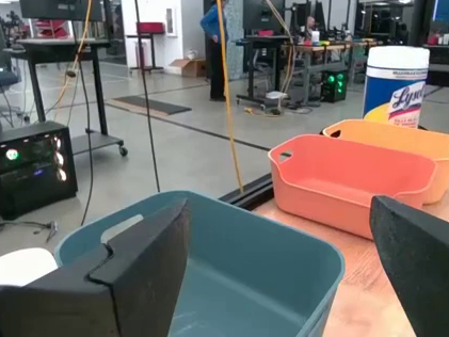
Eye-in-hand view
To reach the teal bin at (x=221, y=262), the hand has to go left.
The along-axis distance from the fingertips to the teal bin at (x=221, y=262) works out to 19.1 centimeters.
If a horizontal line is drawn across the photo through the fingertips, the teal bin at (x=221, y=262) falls below it.
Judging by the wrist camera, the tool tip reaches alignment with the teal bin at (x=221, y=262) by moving down.
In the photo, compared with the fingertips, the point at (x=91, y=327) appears lower.
